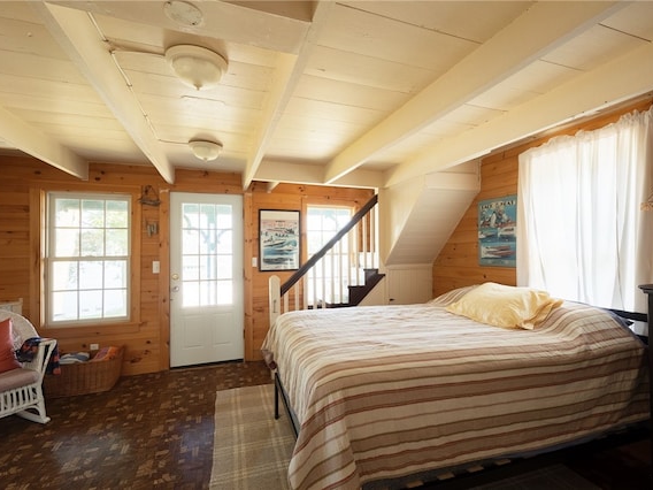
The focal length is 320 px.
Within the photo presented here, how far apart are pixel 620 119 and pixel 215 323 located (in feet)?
13.5

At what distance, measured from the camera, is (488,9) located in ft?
3.62

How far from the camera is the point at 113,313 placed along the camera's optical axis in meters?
3.54

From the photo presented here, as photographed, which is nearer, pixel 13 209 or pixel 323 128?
pixel 323 128

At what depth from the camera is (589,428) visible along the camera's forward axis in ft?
5.18

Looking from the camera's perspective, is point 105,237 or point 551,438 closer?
point 551,438

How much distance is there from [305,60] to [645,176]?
206cm

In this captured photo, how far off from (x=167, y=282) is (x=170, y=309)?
0.32 meters

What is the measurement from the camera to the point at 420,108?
1.71 m

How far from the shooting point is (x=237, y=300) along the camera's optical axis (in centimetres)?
394

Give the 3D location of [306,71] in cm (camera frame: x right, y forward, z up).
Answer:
(-9, 152, 83)

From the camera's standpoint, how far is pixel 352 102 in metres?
1.85

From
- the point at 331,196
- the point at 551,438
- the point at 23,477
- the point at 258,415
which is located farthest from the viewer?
the point at 331,196

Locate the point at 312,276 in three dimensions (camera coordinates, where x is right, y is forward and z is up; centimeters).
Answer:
(-15, 348, -35)

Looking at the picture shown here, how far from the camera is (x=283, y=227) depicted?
13.4ft

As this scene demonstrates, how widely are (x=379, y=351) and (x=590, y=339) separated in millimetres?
1192

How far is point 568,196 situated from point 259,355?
355cm

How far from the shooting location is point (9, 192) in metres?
3.22

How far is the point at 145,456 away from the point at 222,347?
1.77 metres

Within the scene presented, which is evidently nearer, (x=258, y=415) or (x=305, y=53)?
(x=305, y=53)

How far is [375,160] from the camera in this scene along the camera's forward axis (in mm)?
3176

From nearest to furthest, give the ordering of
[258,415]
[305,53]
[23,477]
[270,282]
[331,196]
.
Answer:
[305,53] → [23,477] → [258,415] → [270,282] → [331,196]

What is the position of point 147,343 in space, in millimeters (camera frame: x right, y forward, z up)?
(-1998, 3606, -1102)
